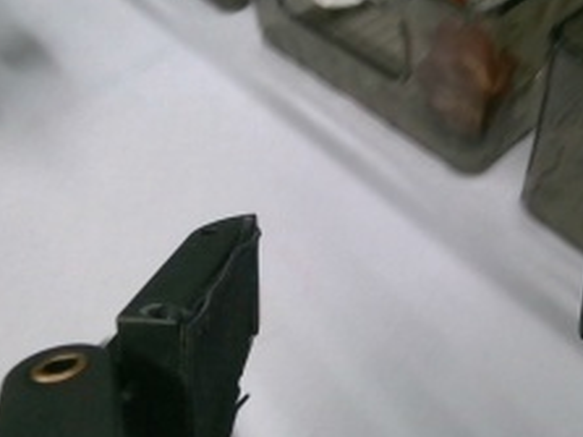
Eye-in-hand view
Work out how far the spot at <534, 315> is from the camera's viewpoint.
0.183 meters
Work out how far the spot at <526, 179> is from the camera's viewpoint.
0.197 meters
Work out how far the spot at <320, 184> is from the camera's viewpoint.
0.237 meters
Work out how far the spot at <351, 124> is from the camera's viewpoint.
0.256 meters
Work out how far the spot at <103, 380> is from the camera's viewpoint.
0.066 meters
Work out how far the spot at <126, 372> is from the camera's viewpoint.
0.071 meters
